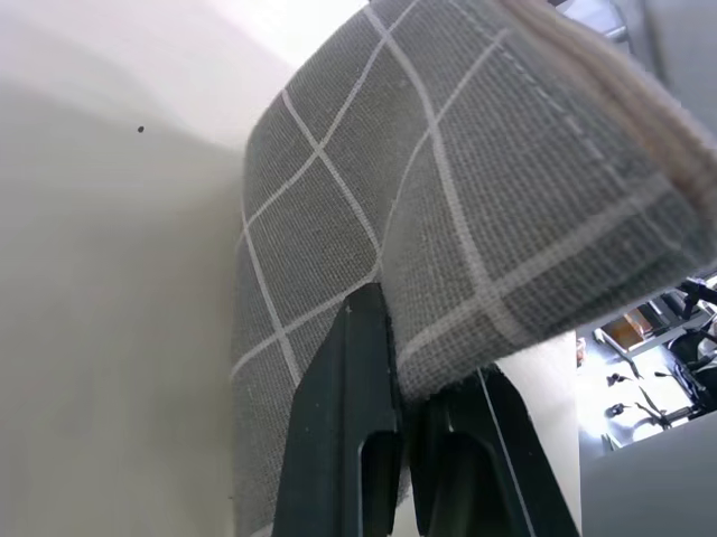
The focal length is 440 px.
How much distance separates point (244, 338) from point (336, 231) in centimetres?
4.1

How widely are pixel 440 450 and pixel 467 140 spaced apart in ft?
0.149

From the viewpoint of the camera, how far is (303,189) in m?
0.121

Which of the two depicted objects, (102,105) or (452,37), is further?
(102,105)

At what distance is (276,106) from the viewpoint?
142mm

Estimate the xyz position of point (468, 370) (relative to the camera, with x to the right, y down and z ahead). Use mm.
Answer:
(16, 14, 63)

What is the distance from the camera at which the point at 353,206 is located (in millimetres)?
108

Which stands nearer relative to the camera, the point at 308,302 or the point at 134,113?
the point at 308,302

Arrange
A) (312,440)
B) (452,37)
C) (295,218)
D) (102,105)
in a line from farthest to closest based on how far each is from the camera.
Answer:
1. (102,105)
2. (295,218)
3. (452,37)
4. (312,440)

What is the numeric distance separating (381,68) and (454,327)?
7.5 centimetres

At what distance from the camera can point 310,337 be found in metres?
0.103

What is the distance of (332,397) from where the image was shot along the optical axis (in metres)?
0.060

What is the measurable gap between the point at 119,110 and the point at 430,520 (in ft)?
0.601

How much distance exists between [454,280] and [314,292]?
0.172 ft

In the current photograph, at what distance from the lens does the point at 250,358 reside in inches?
4.55

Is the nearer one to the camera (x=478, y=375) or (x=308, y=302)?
(x=478, y=375)

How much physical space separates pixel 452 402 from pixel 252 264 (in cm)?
8.1

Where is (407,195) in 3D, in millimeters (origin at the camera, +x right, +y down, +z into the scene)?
(9, -13, 78)

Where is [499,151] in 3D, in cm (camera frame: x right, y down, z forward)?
(2.0, -1.7, 6.3)

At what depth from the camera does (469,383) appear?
0.207 feet

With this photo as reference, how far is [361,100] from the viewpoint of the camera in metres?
0.113

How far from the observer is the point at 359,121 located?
0.113 metres

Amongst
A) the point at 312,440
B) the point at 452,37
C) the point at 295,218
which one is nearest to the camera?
the point at 312,440
